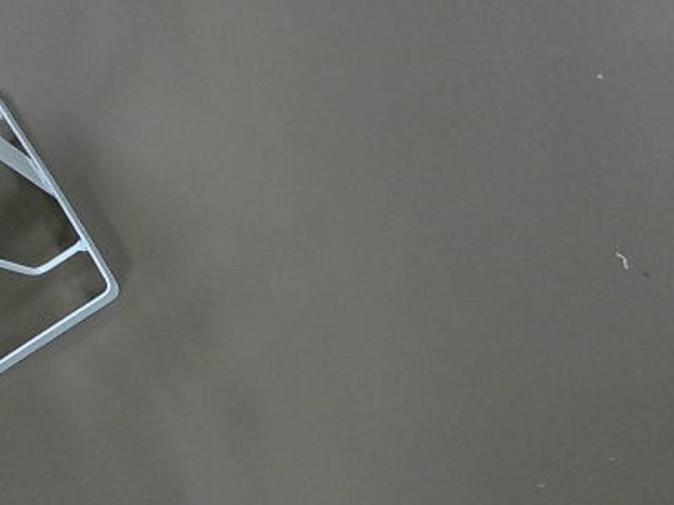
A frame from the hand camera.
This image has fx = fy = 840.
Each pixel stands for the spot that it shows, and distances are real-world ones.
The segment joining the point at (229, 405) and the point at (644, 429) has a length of 18.2 centimeters.
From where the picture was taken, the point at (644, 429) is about 37.9 centimeters away.
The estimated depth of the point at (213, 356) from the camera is 38.6 centimeters.
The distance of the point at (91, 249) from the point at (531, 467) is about 21.9 centimeters.
